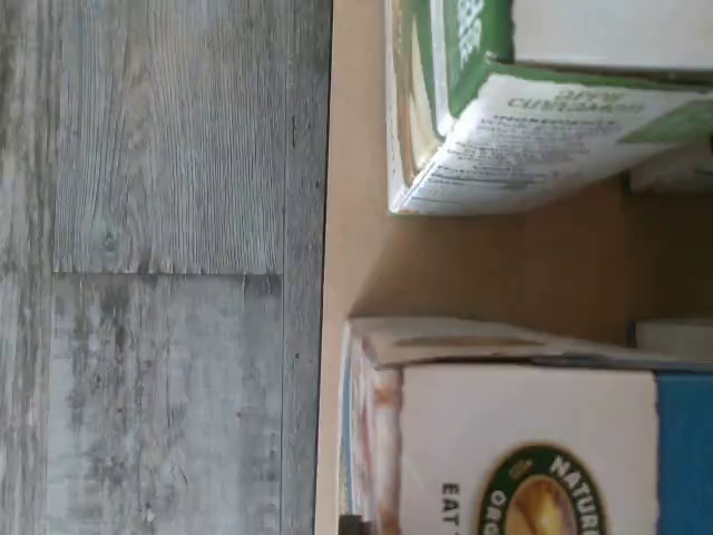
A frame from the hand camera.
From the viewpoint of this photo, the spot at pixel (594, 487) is eleven centimetres away.
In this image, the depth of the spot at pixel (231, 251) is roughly thirty-nine centimetres.
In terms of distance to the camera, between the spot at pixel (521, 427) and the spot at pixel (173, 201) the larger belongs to the spot at pixel (173, 201).
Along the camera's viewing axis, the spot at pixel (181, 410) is thirty-nine centimetres out.
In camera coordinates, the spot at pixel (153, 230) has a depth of thirty-nine centimetres.
